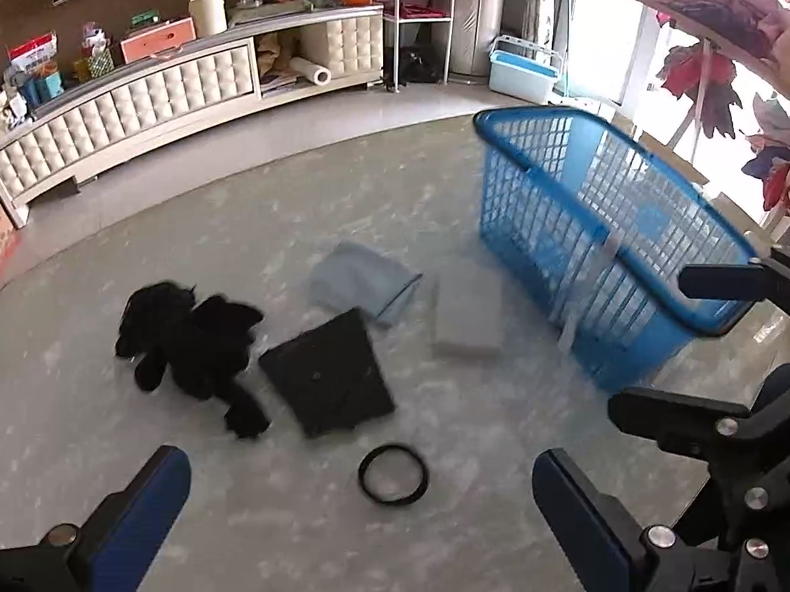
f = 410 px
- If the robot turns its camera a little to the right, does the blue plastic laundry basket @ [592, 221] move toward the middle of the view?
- Yes
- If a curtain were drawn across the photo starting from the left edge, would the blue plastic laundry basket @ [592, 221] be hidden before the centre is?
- No
